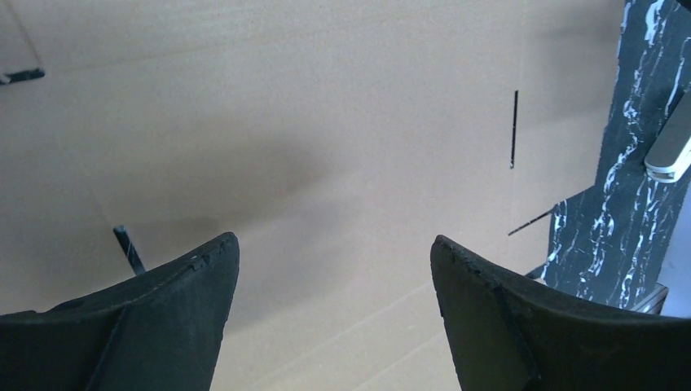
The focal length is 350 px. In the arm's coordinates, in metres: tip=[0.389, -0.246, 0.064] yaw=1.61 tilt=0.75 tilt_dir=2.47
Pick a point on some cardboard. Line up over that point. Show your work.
Cardboard: pixel (326, 122)
Where the gripper would land: (291, 210)
Error right in the picture ≈ 0.021 m
Error up in the picture ≈ 0.044 m
Picture right, in the arm's axes = (cos(yaw), sin(yaw)) = (cos(1.61), sin(1.61)) = (-0.039, 0.999)
Picture up, in the arm's axes = (-sin(yaw), cos(yaw)) = (-0.999, -0.039)
Move = error right × picture right + error up × picture up = 0.021 × (-0.039, 0.999) + 0.044 × (-0.999, -0.039) = (-0.045, 0.019) m
Target = tip + move = (0.389, -0.246) + (-0.045, 0.019) = (0.344, -0.227) m
Length of the move = √((-0.045)² + 0.019²) = 0.049 m
Lined up before the move (within 0.02 m)? 0.049 ≥ 0.02, so no
